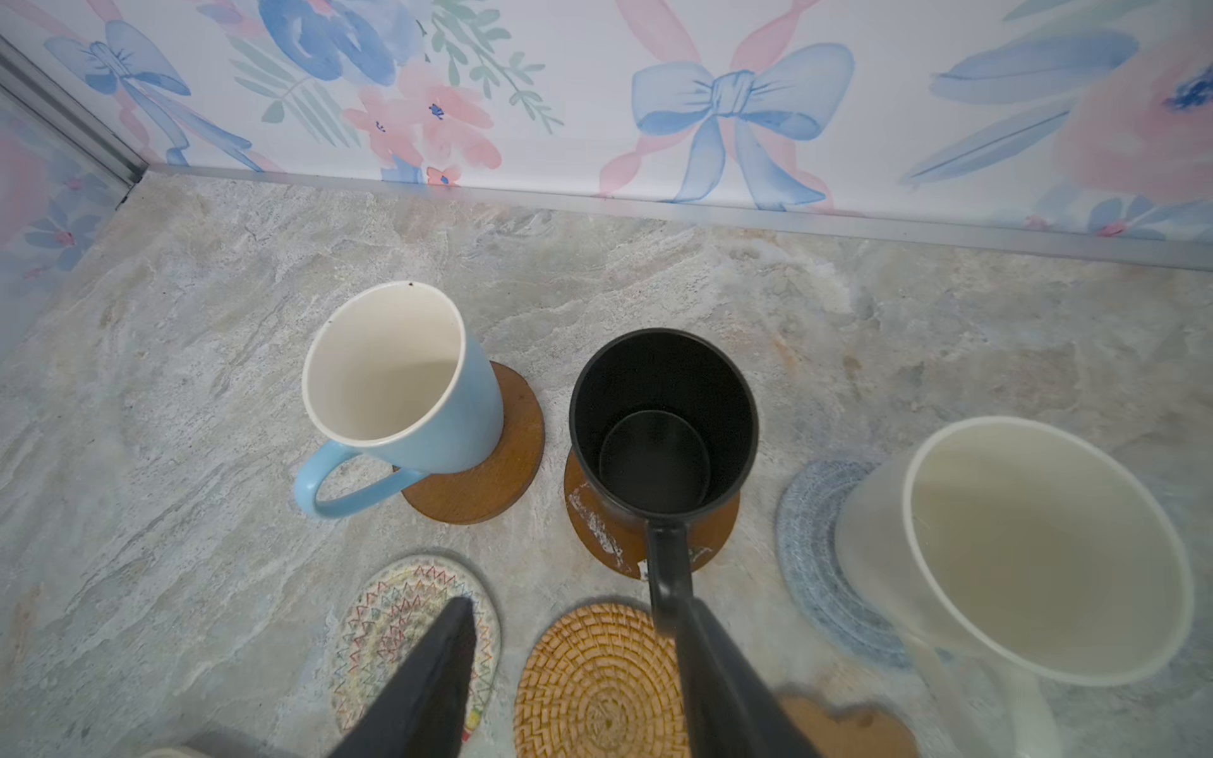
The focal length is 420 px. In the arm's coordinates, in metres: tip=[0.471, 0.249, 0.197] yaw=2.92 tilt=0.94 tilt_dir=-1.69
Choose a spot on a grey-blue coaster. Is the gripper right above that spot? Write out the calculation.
Grey-blue coaster: at (810, 551)
Spot straight below the gripper: (611, 610)
Error right in the image ≈ 0.117 m
Error up in the image ≈ 0.028 m
Image right, in the arm's axes = (cos(yaw), sin(yaw)) = (cos(2.92), sin(2.92)) = (-0.976, 0.220)
Image up, in the arm's axes = (-sin(yaw), cos(yaw)) = (-0.220, -0.976)
Move = error right * image right + error up * image up = 0.117 * (-0.976, 0.220) + 0.028 * (-0.220, -0.976) = (-0.120, -0.002) m
New position = tip + move = (0.471, 0.249) + (-0.120, -0.002) = (0.351, 0.247) m
Distance to move = sqrt((-0.120)^2 + (-0.002)^2) = 0.120 m
Lined up (within 0.02 m)? 0.120 >= 0.02, so no
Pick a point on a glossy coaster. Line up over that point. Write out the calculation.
Glossy coaster: at (604, 532)
Spot straight below the gripper: (611, 610)
Error right in the image ≈ -0.002 m
Error up in the image ≈ 0.040 m
Image right, in the arm's axes = (cos(yaw), sin(yaw)) = (cos(2.92), sin(2.92)) = (-0.976, 0.220)
Image up, in the arm's axes = (-sin(yaw), cos(yaw)) = (-0.220, -0.976)
Move = error right * image right + error up * image up = -0.002 * (-0.976, 0.220) + 0.040 * (-0.220, -0.976) = (-0.007, -0.039) m
New position = tip + move = (0.471, 0.249) + (-0.007, -0.039) = (0.464, 0.210) m
Distance to move = sqrt((-0.007)^2 + (-0.039)^2) = 0.040 m
Lined up before the move (within 0.02 m)? 0.040 >= 0.02, so no
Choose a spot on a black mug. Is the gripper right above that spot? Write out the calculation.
Black mug: at (662, 421)
Spot straight below the gripper: (611, 610)
Error right in the image ≈ 0.039 m
Error up in the image ≈ 0.102 m
Image right, in the arm's axes = (cos(yaw), sin(yaw)) = (cos(2.92), sin(2.92)) = (-0.976, 0.220)
Image up, in the arm's axes = (-sin(yaw), cos(yaw)) = (-0.220, -0.976)
Move = error right * image right + error up * image up = 0.039 * (-0.976, 0.220) + 0.102 * (-0.220, -0.976) = (-0.061, -0.091) m
New position = tip + move = (0.471, 0.249) + (-0.061, -0.091) = (0.410, 0.158) m
Distance to move = sqrt((-0.061)^2 + (-0.091)^2) = 0.110 m
Lined up (within 0.02 m)? 0.110 >= 0.02, so no
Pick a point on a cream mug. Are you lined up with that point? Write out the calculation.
Cream mug: at (1024, 551)
Spot straight below the gripper: (611, 610)
Error right in the image ≈ 0.186 m
Error up in the image ≈ 0.021 m
Image right, in the arm's axes = (cos(yaw), sin(yaw)) = (cos(2.92), sin(2.92)) = (-0.976, 0.220)
Image up, in the arm's axes = (-sin(yaw), cos(yaw)) = (-0.220, -0.976)
Move = error right * image right + error up * image up = 0.186 * (-0.976, 0.220) + 0.021 * (-0.220, -0.976) = (-0.186, 0.020) m
New position = tip + move = (0.471, 0.249) + (-0.186, 0.020) = (0.285, 0.269) m
Distance to move = sqrt((-0.186)^2 + 0.020^2) = 0.187 m
Lined up (within 0.02 m)? 0.187 >= 0.02, so no
